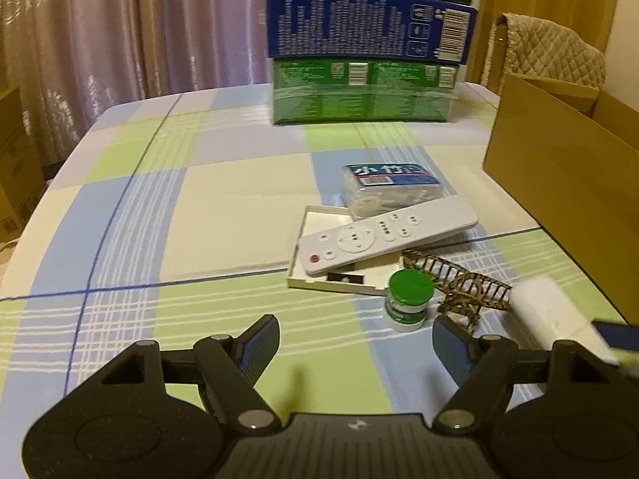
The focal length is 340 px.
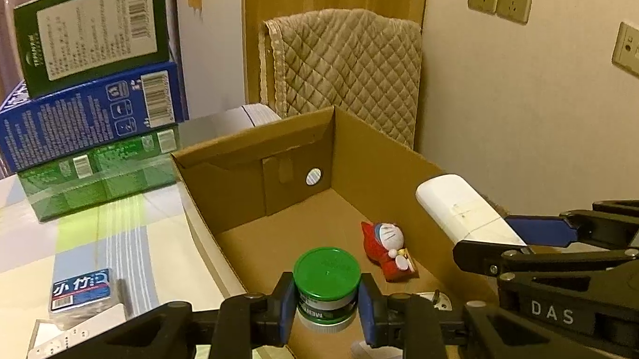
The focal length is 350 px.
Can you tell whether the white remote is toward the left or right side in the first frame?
right

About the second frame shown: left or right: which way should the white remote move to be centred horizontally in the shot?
right

